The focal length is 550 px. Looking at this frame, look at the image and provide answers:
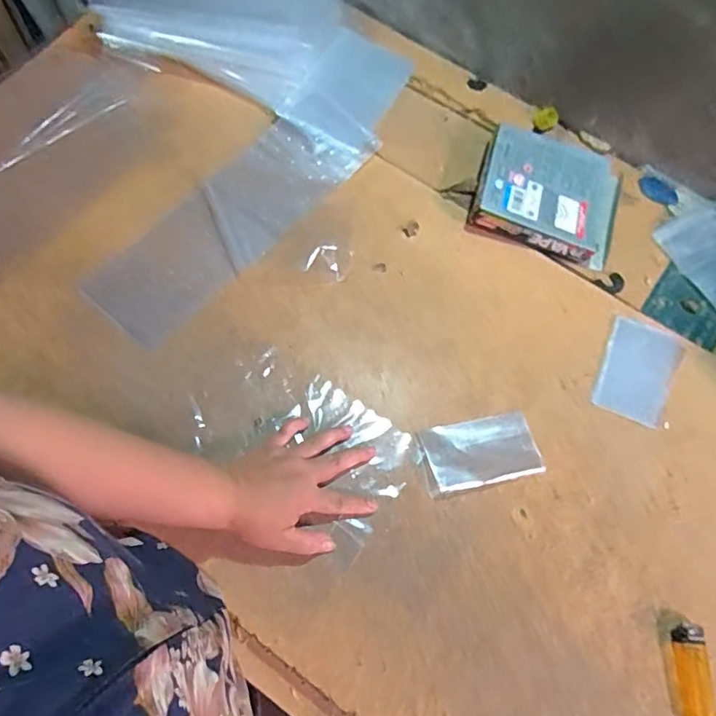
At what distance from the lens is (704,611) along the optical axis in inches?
20.54

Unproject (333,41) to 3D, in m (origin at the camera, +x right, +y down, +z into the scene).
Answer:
(-0.038, -0.393, 0.726)

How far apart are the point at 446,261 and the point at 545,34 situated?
292 mm

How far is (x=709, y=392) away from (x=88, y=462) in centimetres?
60.2

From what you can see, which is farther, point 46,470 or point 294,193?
point 294,193

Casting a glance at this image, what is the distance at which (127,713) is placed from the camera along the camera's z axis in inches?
7.55

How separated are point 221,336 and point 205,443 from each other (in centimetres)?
11.7

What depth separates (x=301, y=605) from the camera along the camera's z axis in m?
0.461

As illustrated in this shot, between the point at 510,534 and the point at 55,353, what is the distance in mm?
473

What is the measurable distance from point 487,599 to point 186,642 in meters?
0.323

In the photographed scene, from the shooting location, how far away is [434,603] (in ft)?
1.578

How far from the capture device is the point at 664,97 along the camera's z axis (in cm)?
66.8

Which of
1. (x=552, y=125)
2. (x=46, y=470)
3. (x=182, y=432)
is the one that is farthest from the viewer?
(x=552, y=125)

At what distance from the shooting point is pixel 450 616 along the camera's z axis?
1.566ft

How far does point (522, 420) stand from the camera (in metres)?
0.557

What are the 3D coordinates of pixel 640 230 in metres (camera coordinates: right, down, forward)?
(0.320, -0.143, 0.709)

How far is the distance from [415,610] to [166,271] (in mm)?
422

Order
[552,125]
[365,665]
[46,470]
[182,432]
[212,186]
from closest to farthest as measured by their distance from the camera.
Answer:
[46,470] < [365,665] < [182,432] < [212,186] < [552,125]

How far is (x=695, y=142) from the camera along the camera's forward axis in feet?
2.213

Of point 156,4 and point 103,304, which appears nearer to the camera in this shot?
point 103,304

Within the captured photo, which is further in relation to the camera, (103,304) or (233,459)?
(103,304)

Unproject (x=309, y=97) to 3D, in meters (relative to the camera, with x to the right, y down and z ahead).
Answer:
(-0.066, -0.313, 0.694)

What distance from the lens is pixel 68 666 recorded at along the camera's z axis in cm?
19.6
